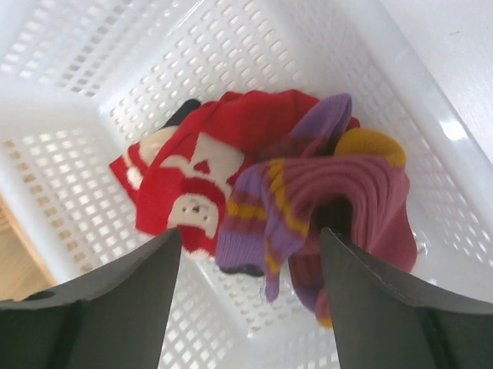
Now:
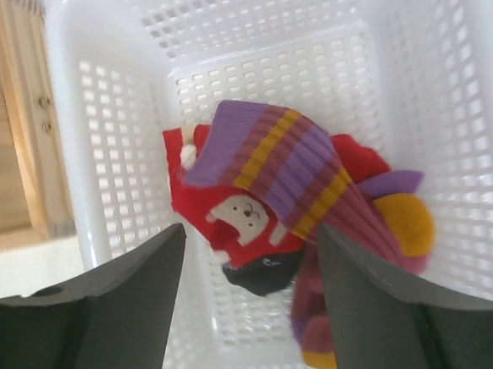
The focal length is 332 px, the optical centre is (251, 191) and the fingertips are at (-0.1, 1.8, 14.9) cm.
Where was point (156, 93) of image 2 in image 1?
[95, 133]
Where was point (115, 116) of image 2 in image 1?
[58, 170]
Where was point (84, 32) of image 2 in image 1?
out of view
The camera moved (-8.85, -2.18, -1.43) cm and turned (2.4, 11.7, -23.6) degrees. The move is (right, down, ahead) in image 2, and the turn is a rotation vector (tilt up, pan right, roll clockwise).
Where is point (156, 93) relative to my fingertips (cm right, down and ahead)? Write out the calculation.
Match in image 1: (95, 133)
Lens distortion: small
Without the rotation = (95, 133) rotated by (-2.4, -11.7, 23.6) degrees = (46, 63)
Parallax in x = 46 − 156 = -110 px
Pixels from centre = 46 − 251 = -205 px
Depth = (focal length × move right − pixels from centre × move ahead) / parallax = (332 × (-8.85) − (-205) × (-1.43)) / (-110) = (-2938.2 − 293.15) / (-110) = -3231.35 / (-110) = 29.4 cm
Right of the camera = (x − centre x) × depth / focal length = (156 − 251) × 29.4 / 332 = -8.4 cm
Down from the camera = (y − centre y) × depth / focal length = (93 − 191) × 29.4 / 332 = -8.7 cm
Offset = (right, down, depth) − fingertips = (-8.4, -8.7, 29.4) − (-0.1, 1.8, 14.9) = (-8.3, -10.5, 14.5) cm
Between the fingers? no
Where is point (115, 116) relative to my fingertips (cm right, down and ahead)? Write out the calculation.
Match in image 1: (58, 170)
Lens distortion: small
Without the rotation = (58, 170) rotated by (-2.4, -11.7, 23.6) degrees = (-15, 80)
Parallax in x = -15 − 115 = -130 px
Pixels from centre = -15 − 251 = -266 px
Depth = (focal length × move right − pixels from centre × move ahead) / parallax = (332 × (-8.85) − (-266) × (-1.43)) / (-130) = (-2938.2 − 380.38) / (-130) = -3318.58 / (-130) = 25.5 cm
Right of the camera = (x − centre x) × depth / focal length = (115 − 251) × 25.5 / 332 = -10.4 cm
Down from the camera = (y − centre y) × depth / focal length = (116 − 191) × 25.5 / 332 = -5.8 cm
Offset = (right, down, depth) − fingertips = (-10.4, -5.8, 25.5) − (-0.1, 1.8, 14.9) = (-10.3, -7.6, 10.6) cm
Between the fingers? no
